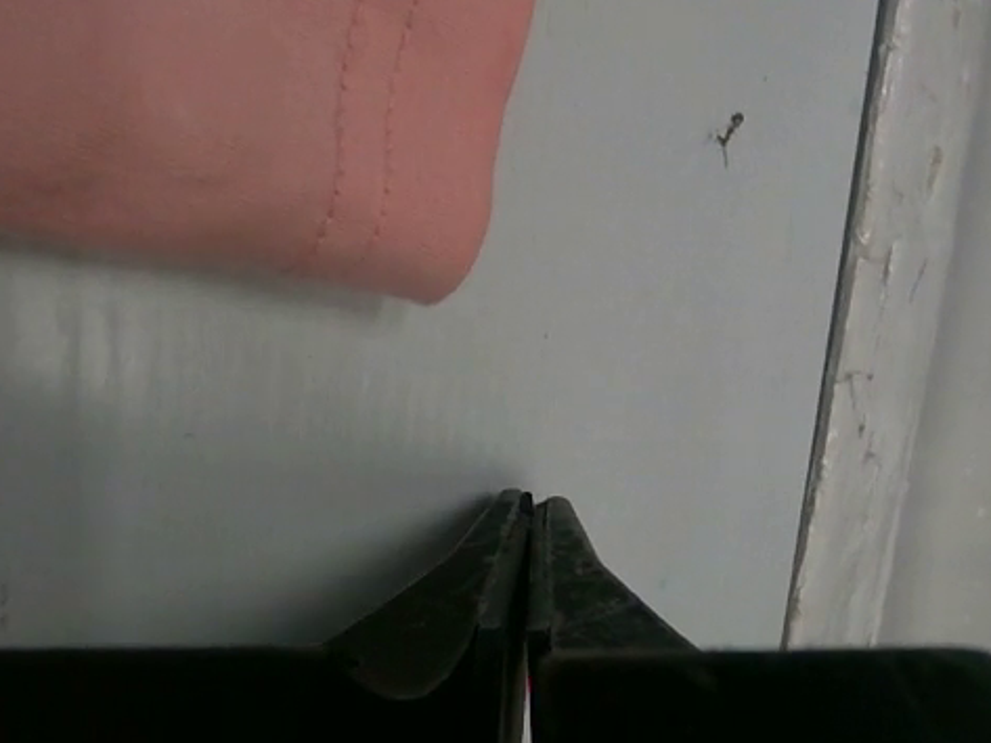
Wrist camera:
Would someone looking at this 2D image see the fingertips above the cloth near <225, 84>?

No.

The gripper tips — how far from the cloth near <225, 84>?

The cloth near <225, 84> is 87 mm away.

